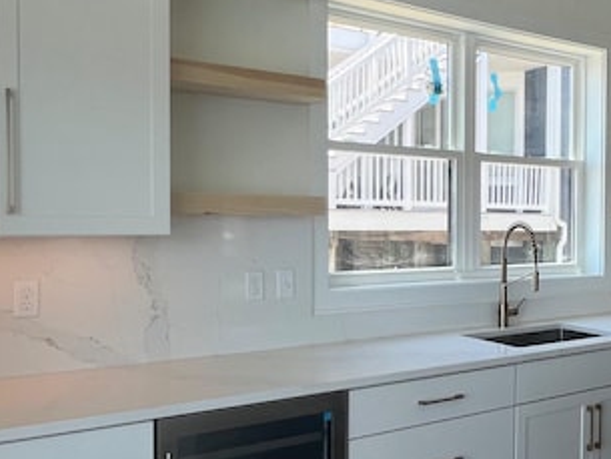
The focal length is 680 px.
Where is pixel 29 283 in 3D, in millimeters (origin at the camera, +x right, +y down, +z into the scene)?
(-852, 170, 2275)

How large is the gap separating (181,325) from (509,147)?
186 centimetres

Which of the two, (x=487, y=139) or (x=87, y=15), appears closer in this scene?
(x=87, y=15)

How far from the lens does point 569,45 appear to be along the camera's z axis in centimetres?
338

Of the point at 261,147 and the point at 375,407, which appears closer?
the point at 375,407

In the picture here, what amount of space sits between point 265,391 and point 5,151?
0.96 m

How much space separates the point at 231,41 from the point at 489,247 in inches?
62.4

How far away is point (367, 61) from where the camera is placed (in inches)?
117

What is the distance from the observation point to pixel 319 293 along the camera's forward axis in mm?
2717

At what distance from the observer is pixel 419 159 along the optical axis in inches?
121

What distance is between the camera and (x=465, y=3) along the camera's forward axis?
3.03m

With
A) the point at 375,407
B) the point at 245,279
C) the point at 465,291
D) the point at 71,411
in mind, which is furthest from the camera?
the point at 465,291

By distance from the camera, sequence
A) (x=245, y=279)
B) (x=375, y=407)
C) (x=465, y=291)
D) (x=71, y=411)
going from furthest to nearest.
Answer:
(x=465, y=291) > (x=245, y=279) > (x=375, y=407) > (x=71, y=411)

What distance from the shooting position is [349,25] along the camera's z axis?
2.92 m

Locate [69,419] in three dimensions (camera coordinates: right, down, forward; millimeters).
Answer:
(-577, 473, 1784)

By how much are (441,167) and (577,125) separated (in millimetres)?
972

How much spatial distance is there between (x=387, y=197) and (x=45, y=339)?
1.46 metres

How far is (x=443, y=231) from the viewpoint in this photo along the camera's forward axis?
3166 mm

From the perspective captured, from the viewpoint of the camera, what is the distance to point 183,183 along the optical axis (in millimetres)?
2482

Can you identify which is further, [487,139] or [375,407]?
[487,139]

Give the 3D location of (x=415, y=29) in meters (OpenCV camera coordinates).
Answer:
(0.50, -0.90, 3.04)

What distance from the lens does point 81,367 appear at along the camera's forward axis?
234 cm

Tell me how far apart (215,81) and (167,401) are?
103 centimetres
